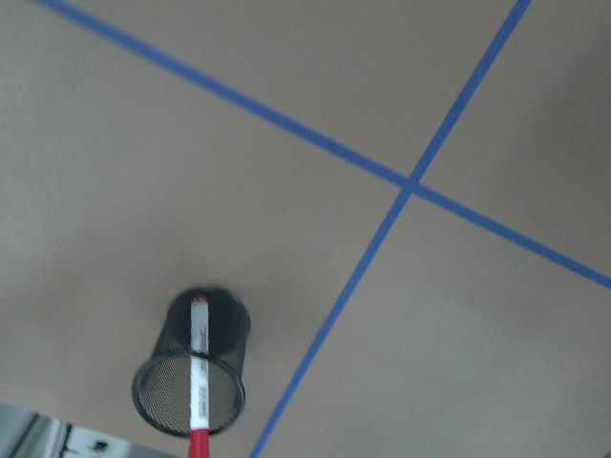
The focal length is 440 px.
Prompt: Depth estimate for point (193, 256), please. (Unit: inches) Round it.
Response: 17

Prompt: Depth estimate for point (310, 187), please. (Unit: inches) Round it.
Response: 15

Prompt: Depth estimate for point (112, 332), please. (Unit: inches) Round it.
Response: 18

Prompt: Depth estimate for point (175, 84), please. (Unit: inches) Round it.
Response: 14

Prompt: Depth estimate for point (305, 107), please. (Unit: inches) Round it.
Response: 14

